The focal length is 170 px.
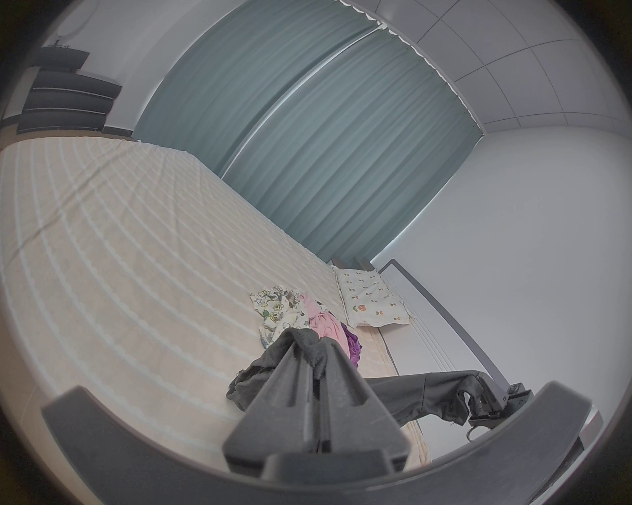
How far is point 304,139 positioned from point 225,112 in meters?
0.862

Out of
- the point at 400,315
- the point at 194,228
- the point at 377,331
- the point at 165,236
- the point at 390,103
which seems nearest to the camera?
the point at 165,236

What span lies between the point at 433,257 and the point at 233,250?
1.346 meters

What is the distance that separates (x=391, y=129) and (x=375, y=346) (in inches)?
74.02

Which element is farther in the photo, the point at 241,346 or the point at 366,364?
the point at 366,364

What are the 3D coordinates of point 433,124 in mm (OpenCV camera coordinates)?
(1259, -1368, 1329)

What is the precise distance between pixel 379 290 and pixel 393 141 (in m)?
1.427

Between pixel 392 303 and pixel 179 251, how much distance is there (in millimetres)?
1163

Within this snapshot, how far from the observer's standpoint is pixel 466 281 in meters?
0.811

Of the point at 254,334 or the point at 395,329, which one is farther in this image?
the point at 395,329

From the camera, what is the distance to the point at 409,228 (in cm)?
165.8

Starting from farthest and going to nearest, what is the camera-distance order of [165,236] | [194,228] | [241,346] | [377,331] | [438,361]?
[377,331] → [438,361] → [194,228] → [165,236] → [241,346]

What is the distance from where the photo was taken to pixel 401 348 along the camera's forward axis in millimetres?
876

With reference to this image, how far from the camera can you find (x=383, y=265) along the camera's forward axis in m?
1.633

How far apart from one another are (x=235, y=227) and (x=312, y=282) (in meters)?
0.535

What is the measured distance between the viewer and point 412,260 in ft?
4.372

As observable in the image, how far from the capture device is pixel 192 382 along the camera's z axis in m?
0.237

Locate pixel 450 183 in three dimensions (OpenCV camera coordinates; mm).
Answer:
(1464, -744, 1480)

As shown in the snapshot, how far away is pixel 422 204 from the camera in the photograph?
165.3 cm

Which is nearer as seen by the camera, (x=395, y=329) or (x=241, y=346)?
(x=241, y=346)

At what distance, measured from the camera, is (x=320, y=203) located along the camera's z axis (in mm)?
1642

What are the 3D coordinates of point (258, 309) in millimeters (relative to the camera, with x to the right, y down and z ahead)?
(-187, 187, 528)

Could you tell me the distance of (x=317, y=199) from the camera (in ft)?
5.337
